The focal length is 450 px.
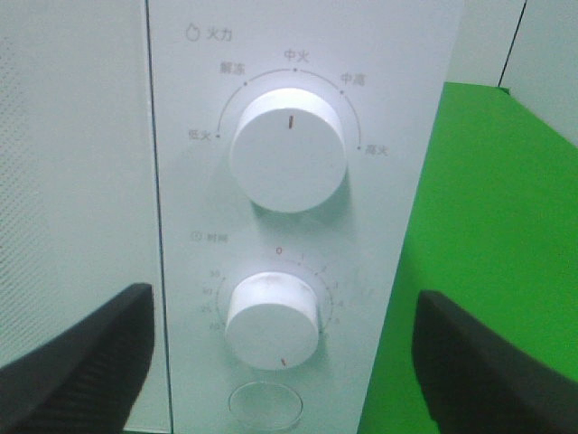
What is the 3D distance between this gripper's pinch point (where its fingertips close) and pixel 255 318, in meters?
0.054

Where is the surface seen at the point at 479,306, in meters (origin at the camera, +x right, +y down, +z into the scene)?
(0.148, 0.082, 0.355)

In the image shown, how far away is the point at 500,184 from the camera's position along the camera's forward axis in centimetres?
54.5

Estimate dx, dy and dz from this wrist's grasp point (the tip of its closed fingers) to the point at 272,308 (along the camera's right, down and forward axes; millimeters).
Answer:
(-7, 9, 48)

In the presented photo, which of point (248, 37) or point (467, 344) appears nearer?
point (467, 344)

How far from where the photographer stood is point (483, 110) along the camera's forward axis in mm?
795

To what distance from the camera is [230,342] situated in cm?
17.6

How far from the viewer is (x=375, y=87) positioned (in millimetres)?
146

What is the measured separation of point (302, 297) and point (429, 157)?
0.469 metres

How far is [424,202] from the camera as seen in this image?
0.492 m

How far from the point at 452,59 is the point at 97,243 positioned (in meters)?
0.876

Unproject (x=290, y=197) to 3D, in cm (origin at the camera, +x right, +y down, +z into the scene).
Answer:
(0.0, -0.1, 14.6)

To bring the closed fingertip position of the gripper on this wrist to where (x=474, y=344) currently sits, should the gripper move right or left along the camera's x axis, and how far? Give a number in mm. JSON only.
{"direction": "right", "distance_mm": 37}

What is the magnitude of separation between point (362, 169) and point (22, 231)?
5.13 inches

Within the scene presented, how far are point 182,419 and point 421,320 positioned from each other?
155 millimetres

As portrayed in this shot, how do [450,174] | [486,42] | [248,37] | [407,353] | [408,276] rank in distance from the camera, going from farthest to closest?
[486,42] > [450,174] > [408,276] > [407,353] > [248,37]

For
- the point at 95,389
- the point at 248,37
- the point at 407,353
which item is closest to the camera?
the point at 95,389

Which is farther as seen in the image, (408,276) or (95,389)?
(408,276)

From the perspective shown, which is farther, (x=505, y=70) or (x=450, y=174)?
(x=505, y=70)

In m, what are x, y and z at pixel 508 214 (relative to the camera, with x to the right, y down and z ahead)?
(0.233, 0.015, 0.485)

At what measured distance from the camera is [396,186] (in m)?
0.162

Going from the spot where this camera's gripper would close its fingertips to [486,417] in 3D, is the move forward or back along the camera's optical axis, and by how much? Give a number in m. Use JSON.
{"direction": "back", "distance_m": 0.033}

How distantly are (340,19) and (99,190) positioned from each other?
103mm

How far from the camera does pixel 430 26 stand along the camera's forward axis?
13.7cm

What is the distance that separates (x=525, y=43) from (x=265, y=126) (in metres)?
0.862

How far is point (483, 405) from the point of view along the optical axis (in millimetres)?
88

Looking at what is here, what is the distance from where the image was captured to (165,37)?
14.0cm
